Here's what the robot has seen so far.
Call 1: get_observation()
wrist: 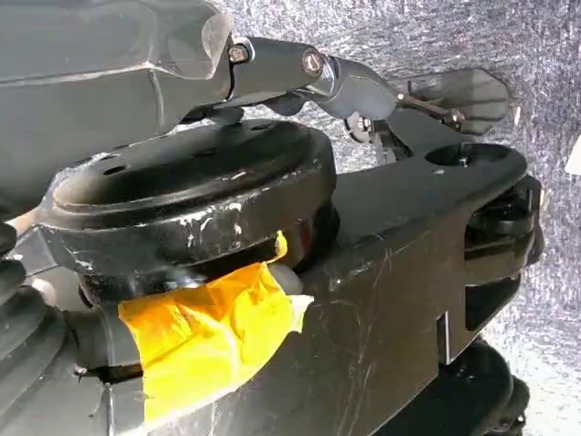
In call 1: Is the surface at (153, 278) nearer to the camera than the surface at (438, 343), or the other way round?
The surface at (153, 278)
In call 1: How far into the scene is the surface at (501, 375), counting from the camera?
317 mm
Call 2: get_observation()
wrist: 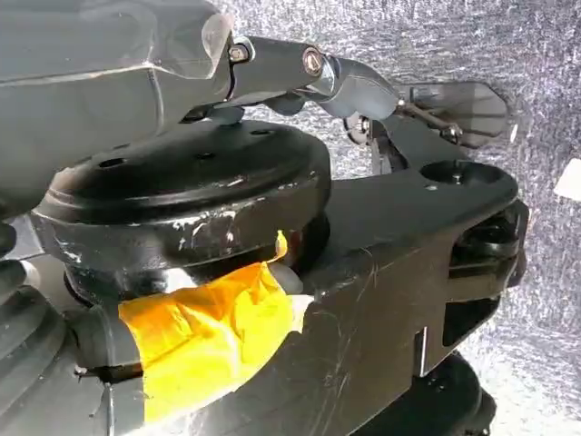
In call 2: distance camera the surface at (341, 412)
179 mm
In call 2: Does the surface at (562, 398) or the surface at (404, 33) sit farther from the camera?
The surface at (562, 398)
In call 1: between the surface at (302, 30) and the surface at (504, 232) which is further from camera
The surface at (302, 30)
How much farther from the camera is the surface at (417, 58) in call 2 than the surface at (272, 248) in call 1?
450 mm
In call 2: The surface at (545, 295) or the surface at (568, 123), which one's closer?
The surface at (568, 123)
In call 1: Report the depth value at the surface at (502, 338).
759 mm
